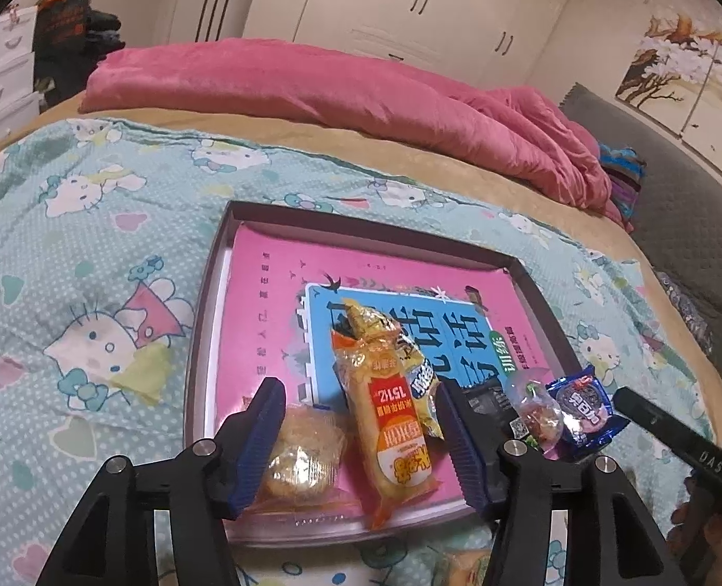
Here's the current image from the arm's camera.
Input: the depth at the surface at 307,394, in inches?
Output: roughly 7.0 in
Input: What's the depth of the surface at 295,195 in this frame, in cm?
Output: roughly 32.2 cm
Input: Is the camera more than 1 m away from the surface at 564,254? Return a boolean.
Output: false
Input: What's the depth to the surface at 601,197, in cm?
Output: roughly 92.7 cm
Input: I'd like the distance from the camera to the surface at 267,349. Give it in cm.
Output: roughly 18.8 cm
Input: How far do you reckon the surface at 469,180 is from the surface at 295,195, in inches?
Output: roughly 14.4 in
